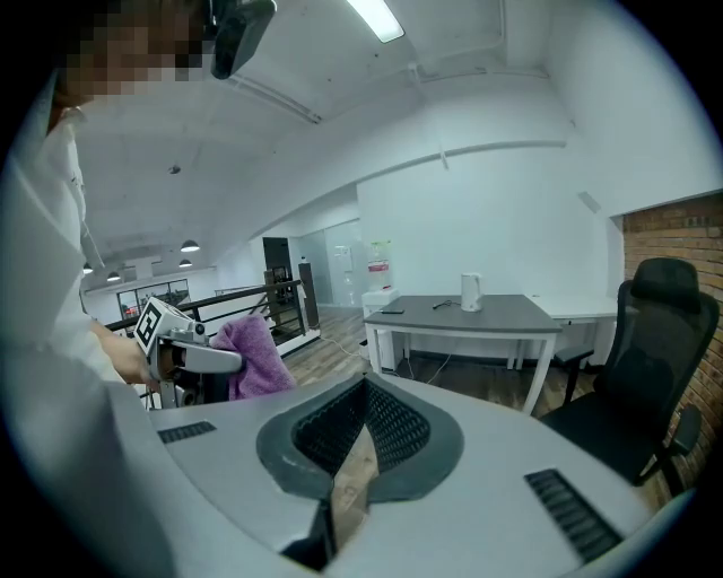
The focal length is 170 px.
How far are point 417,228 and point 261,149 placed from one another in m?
3.350

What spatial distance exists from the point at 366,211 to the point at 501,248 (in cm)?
145.3

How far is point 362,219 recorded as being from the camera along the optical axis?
1925 millimetres

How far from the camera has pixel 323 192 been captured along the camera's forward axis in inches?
84.17

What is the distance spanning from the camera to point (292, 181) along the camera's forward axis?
2447 millimetres

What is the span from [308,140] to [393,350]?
327.5 centimetres

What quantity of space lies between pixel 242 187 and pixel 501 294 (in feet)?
17.764

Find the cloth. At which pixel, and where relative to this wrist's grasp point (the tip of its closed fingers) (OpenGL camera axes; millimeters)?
(254, 357), offset (-134, -31, -82)

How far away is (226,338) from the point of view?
18.3 cm

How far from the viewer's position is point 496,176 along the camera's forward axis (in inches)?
44.22

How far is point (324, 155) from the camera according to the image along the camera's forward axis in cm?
201.8

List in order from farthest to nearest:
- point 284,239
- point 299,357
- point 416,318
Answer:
1. point 284,239
2. point 299,357
3. point 416,318

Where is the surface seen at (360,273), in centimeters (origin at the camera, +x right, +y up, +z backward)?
(-9.6, 47.6, -439.1)

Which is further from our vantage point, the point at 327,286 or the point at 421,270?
the point at 327,286

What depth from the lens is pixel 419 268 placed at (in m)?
1.681

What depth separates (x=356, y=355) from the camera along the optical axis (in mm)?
2164

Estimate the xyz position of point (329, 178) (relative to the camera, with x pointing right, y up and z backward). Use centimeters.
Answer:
(-48.3, 155.0, -205.2)

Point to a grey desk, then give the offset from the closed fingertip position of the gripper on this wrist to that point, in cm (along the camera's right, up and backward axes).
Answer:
(465,314), offset (67.4, -9.4, -91.4)

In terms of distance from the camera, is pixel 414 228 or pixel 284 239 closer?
pixel 414 228

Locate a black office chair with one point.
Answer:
[635, 379]

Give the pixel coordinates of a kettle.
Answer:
(471, 292)
